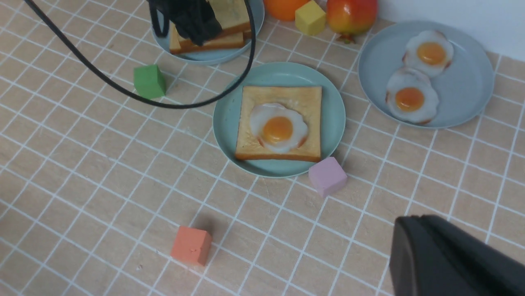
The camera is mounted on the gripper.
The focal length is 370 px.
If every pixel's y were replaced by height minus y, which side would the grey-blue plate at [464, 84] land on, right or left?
Right
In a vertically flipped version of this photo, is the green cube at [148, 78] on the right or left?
Left
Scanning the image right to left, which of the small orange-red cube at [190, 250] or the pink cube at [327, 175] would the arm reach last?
The small orange-red cube
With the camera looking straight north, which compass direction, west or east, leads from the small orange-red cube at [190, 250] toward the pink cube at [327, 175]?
East
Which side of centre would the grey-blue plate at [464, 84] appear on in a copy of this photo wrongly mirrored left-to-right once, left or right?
Left
